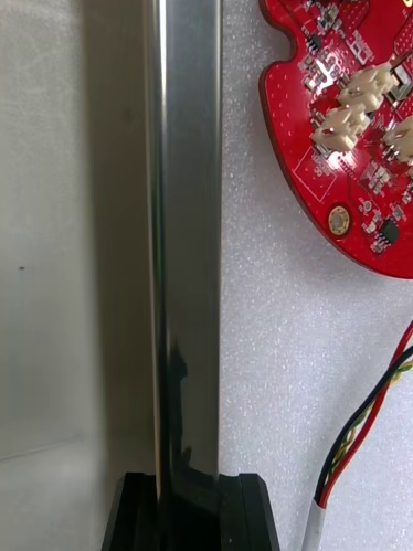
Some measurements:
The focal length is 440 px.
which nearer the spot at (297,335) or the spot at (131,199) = spot at (131,199)
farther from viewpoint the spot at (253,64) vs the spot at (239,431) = spot at (239,431)
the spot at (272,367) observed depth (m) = 0.133
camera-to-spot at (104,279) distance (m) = 0.097
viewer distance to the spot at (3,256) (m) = 0.086
